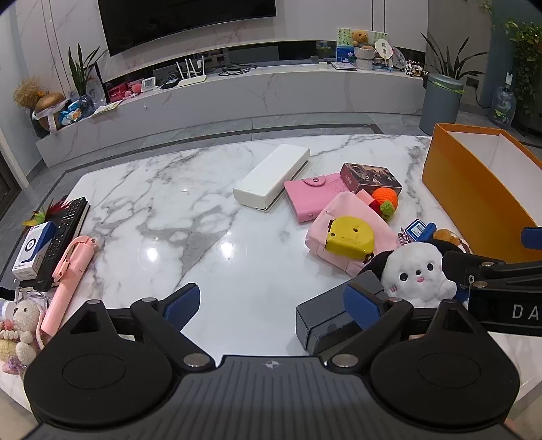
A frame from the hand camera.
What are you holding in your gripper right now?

You aren't holding anything; the gripper at the bottom of the view is empty.

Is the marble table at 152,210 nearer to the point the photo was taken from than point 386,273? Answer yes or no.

no

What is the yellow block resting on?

The yellow block is resting on a pink item on the marble table.

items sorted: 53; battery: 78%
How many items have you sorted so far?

53 items

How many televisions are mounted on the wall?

One

